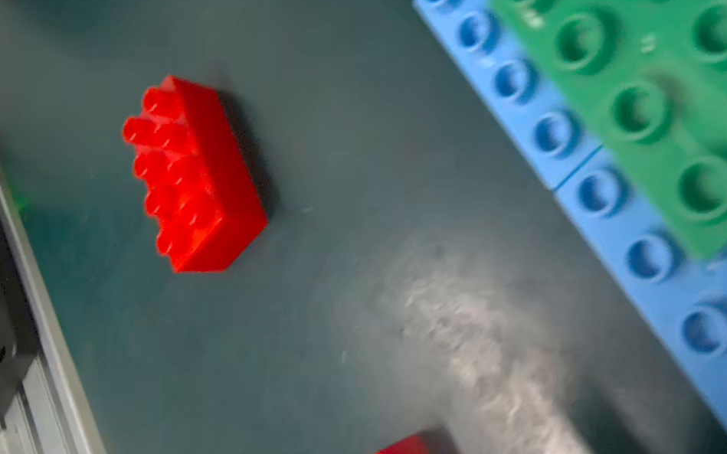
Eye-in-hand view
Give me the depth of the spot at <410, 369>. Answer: I'd say 15.6 centimetres.
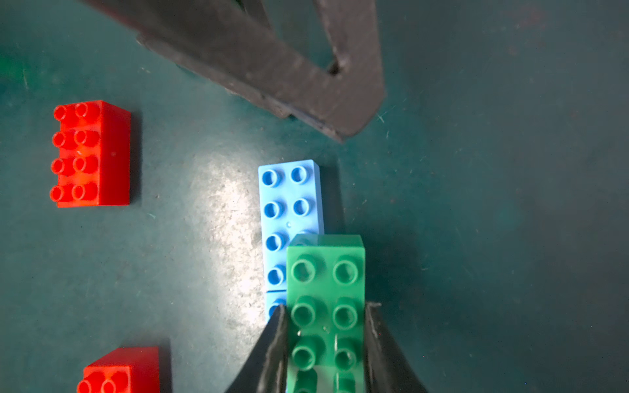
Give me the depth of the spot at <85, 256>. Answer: I'd say 16.3 centimetres.
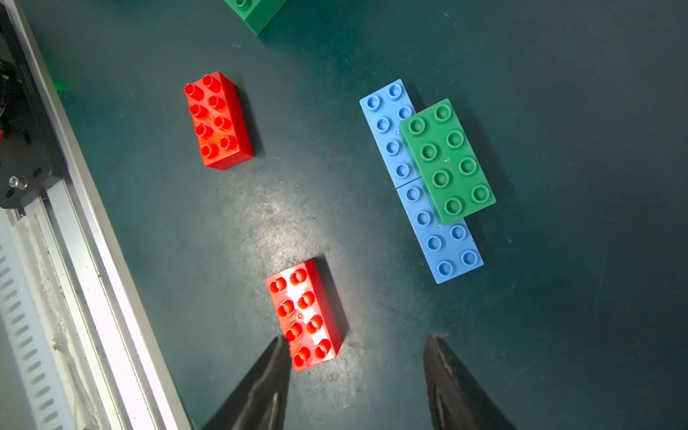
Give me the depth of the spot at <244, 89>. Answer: I'd say 21.8 centimetres.
